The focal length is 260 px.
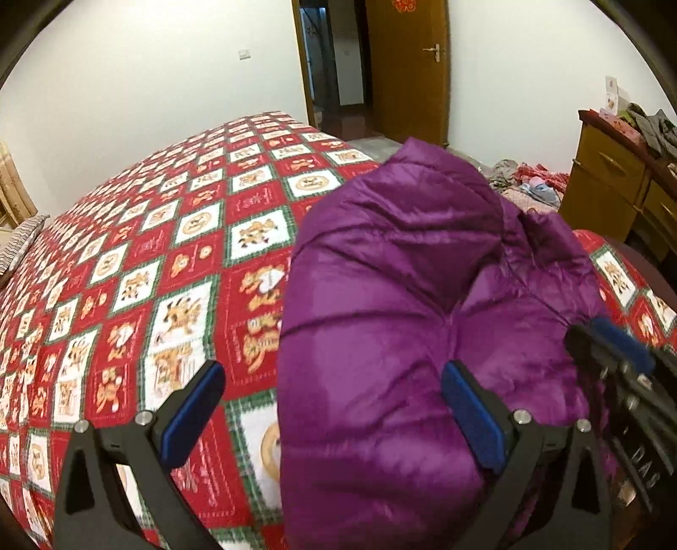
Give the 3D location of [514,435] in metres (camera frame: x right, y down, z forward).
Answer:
(0.056, 0.046, 0.055)

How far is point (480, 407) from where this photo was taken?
0.071m

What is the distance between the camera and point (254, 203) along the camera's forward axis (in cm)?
36.5

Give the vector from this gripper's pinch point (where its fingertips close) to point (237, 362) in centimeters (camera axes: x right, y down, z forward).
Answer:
(-7.3, 2.4, 5.8)

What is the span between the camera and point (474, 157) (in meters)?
1.640

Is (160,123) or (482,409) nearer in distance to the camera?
(482,409)

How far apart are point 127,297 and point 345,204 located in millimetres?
298

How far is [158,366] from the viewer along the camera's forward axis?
18.9 cm

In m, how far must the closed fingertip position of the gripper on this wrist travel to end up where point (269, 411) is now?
0.072

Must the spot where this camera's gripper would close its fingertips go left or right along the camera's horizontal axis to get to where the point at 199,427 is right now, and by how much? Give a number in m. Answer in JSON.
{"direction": "left", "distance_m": 0.049}

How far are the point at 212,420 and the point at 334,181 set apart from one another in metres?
0.365

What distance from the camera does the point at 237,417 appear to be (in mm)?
158

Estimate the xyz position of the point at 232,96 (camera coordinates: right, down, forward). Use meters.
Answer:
(-0.677, -1.301, 1.313)

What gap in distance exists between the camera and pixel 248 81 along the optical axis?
1.299m

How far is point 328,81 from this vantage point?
8.750 feet

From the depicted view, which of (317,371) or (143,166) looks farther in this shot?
(143,166)

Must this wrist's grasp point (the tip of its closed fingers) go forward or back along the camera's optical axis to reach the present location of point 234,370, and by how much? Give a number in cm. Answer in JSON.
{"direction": "forward", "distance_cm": 5.4}

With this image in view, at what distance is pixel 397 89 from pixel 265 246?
2.442m

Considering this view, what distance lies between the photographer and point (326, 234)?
5.79 inches

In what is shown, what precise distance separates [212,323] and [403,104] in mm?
2508

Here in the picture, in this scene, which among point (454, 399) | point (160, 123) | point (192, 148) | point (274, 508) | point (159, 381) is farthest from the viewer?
point (160, 123)

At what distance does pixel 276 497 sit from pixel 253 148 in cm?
69.2

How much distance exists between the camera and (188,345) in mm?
202

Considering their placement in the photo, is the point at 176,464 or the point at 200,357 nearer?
the point at 176,464

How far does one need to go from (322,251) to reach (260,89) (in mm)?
1909

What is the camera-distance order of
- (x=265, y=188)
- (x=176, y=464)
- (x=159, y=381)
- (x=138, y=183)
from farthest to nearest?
(x=138, y=183)
(x=265, y=188)
(x=159, y=381)
(x=176, y=464)

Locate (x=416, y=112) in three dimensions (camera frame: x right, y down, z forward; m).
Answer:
(0.746, -1.538, 1.810)
